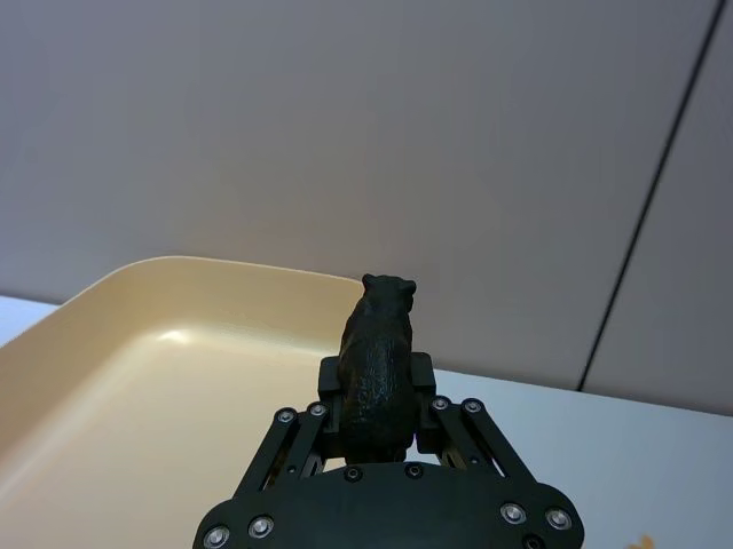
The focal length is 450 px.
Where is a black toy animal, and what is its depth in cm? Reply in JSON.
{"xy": [378, 332], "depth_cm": 16.0}
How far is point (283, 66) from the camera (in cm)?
30.7
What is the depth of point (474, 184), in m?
0.324
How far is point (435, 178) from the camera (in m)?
0.328
